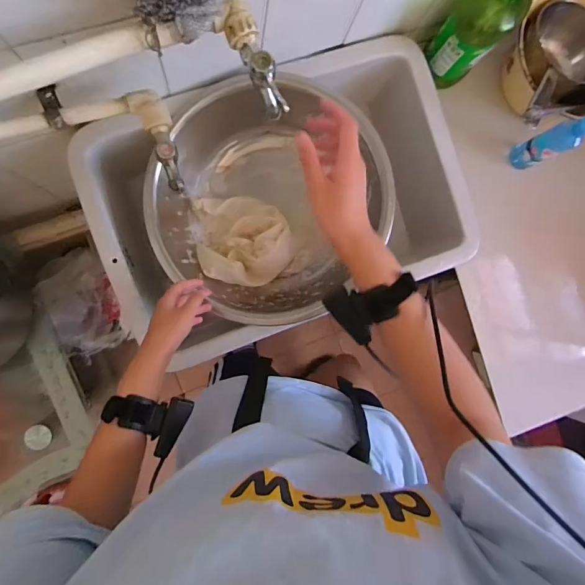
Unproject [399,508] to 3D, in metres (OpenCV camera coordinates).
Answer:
(0.080, 0.162, 0.300)

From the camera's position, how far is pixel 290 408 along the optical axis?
52.9 centimetres

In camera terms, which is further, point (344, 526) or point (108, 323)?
point (108, 323)

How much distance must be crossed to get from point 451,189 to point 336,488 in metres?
0.539

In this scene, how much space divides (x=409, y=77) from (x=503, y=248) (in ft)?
2.773

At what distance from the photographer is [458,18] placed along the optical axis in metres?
0.641

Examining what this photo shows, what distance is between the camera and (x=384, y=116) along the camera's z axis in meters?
0.789

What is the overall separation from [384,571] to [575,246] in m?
1.168

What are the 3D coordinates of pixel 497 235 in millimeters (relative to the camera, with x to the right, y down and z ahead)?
(670, -188, 1316)

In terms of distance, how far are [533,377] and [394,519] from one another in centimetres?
129.6

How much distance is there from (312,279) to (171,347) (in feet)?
0.963

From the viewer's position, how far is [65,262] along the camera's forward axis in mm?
915

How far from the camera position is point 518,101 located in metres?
0.733

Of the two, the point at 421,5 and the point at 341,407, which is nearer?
the point at 341,407

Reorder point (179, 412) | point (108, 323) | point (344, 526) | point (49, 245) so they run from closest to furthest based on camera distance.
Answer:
1. point (344, 526)
2. point (179, 412)
3. point (49, 245)
4. point (108, 323)

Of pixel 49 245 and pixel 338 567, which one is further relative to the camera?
pixel 49 245

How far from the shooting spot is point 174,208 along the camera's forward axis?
0.694 meters

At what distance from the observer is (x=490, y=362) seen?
4.832ft

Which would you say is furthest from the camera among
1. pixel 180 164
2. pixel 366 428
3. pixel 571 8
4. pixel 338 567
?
pixel 571 8

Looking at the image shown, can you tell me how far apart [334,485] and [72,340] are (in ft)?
2.302

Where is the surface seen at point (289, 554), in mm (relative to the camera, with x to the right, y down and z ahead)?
(-2, 167, 257)

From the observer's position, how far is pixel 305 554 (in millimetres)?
257

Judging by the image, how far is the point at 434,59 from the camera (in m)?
0.699
